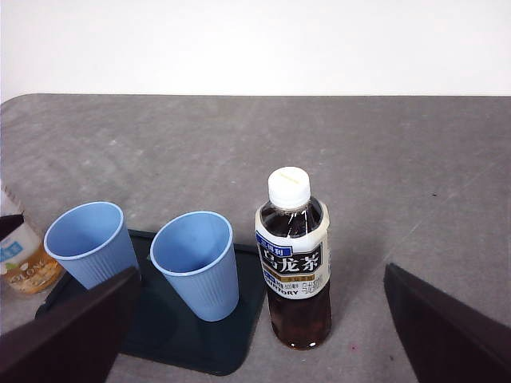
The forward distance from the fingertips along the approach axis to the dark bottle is 13.6 centimeters.
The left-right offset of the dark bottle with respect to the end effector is 2.5 centimeters right.
